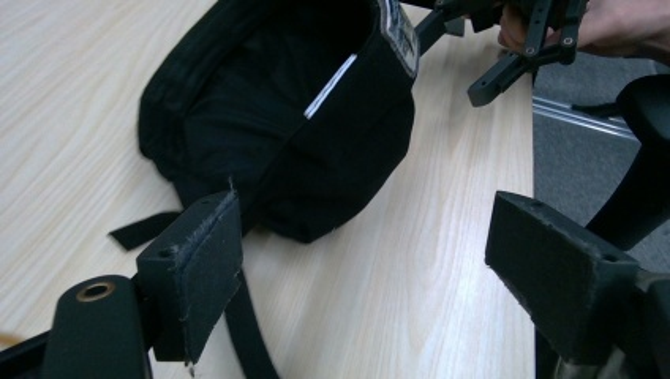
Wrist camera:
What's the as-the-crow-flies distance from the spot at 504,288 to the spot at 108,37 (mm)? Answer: 410 millimetres
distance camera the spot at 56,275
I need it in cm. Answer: 20.8 centimetres
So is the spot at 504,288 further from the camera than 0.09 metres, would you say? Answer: yes
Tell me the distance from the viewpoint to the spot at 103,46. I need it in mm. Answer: 324 millimetres
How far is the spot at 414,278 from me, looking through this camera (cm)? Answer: 22.3 centimetres
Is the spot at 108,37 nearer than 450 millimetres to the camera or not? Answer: yes
